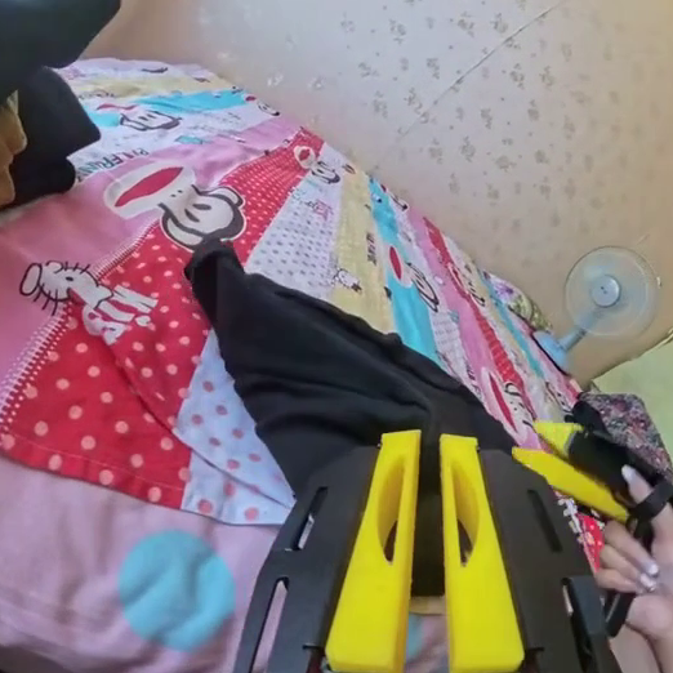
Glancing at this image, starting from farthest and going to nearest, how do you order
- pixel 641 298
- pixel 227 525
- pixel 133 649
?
pixel 641 298
pixel 227 525
pixel 133 649

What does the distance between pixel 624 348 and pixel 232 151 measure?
8.186 ft

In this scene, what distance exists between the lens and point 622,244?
1610 mm

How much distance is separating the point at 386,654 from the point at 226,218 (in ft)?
1.640

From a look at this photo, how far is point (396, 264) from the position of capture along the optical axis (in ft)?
2.541

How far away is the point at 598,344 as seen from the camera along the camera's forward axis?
6.458ft

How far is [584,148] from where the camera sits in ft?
4.525

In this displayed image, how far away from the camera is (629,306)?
1247 millimetres

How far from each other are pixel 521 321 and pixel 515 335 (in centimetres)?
39.2

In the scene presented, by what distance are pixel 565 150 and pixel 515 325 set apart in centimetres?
90.3

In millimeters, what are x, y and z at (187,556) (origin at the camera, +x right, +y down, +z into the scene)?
(-83, 104, 160)

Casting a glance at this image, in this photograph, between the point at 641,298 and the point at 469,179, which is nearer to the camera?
the point at 641,298

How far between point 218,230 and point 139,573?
0.383 m

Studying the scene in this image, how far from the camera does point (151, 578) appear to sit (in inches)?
5.64

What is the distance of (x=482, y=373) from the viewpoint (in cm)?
68.5

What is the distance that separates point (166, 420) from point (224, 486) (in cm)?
5.2

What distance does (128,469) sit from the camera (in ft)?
0.567

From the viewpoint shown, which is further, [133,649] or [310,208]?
[310,208]

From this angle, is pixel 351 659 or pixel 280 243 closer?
pixel 351 659

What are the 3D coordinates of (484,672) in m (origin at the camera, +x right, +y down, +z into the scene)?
(0.023, 0.058, 0.041)

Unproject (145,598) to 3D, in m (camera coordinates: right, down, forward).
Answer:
(-0.101, 0.113, 0.135)

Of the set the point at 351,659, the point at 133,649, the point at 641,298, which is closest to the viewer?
the point at 351,659

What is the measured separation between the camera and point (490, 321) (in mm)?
1075
